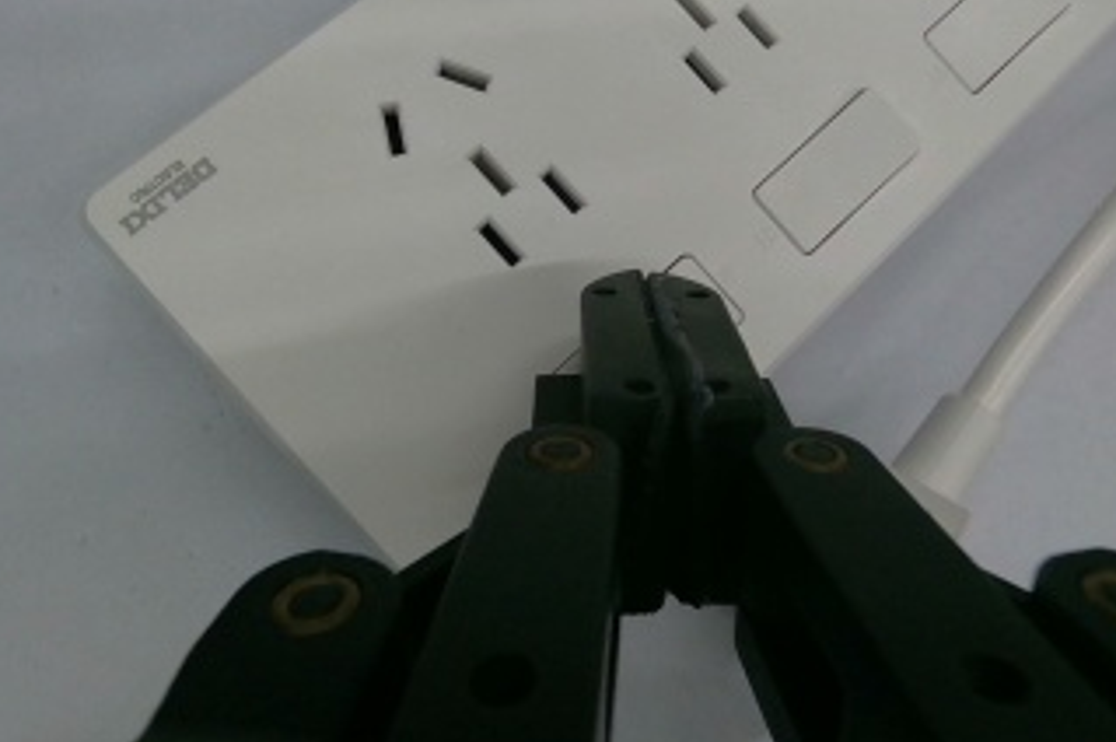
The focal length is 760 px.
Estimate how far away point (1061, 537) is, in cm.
15.0
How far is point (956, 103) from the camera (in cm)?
13.1
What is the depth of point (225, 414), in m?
0.13
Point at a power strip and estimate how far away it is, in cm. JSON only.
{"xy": [694, 96], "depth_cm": 12.3}
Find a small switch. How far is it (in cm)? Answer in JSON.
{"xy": [848, 159], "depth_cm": 12.6}
